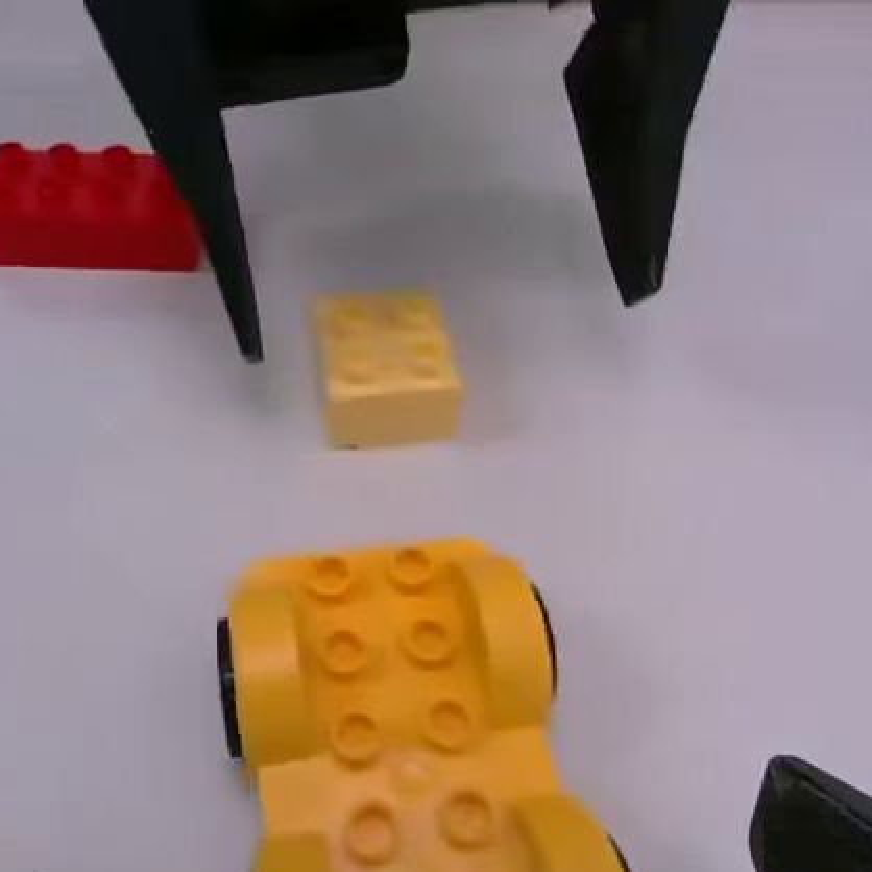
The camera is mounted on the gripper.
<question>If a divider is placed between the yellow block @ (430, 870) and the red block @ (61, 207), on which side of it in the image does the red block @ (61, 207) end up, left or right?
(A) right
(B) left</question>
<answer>B</answer>
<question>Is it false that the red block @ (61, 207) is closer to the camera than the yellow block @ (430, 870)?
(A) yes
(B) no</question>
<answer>A</answer>
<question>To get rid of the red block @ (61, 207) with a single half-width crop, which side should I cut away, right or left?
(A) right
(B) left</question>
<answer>B</answer>
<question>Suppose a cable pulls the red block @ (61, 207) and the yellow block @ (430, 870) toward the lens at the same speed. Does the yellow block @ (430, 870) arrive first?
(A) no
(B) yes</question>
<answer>B</answer>
